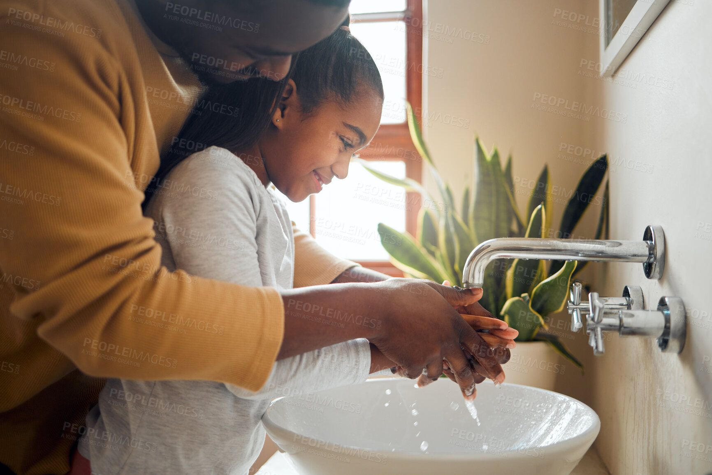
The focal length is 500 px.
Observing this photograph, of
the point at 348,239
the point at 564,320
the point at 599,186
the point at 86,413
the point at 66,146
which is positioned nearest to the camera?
the point at 66,146

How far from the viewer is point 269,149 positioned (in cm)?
71

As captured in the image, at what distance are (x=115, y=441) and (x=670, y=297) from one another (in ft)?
2.04

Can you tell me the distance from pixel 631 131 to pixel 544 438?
1.56 feet

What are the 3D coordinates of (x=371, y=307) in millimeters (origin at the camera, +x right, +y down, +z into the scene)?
(15, 69, 494)

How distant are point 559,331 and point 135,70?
1112mm

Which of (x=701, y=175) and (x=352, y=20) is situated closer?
(x=701, y=175)

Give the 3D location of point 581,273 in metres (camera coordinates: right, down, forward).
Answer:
(0.53, 0.08, 1.18)

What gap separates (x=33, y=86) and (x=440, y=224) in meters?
0.98

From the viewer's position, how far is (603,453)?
90 centimetres

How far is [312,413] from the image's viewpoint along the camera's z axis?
75 centimetres

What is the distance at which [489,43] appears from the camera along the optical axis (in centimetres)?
140

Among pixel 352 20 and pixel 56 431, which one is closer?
pixel 56 431

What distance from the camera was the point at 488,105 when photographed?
4.57ft

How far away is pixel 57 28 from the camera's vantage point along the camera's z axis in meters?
0.42

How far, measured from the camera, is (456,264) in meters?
1.20

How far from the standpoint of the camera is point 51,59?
16.3 inches

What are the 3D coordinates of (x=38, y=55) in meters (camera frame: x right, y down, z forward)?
(-0.26, -0.15, 0.41)

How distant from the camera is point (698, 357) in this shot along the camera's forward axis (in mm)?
514

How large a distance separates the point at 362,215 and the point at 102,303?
4.18 ft

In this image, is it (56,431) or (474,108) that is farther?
(474,108)

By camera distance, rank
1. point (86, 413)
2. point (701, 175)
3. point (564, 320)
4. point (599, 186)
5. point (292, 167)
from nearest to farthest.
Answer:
1. point (701, 175)
2. point (86, 413)
3. point (292, 167)
4. point (599, 186)
5. point (564, 320)

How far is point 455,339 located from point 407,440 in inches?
11.8
